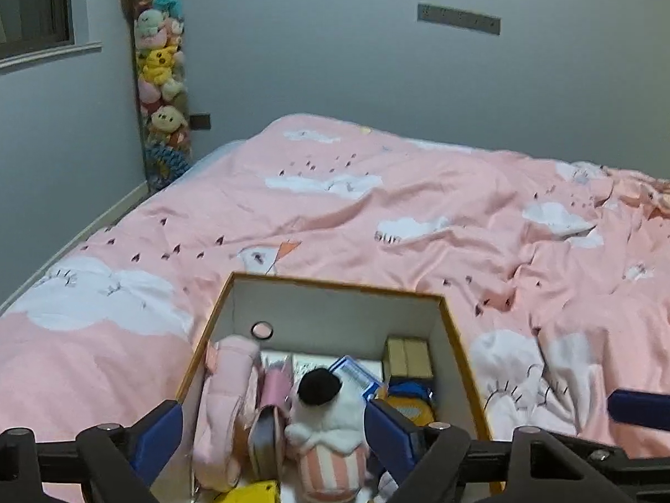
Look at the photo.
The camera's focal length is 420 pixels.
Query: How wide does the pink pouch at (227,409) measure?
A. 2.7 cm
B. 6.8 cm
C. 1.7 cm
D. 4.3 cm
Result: D
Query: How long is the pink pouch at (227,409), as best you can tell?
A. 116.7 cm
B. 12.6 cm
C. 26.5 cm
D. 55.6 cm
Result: B
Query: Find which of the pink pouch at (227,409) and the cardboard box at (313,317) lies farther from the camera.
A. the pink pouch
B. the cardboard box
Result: B
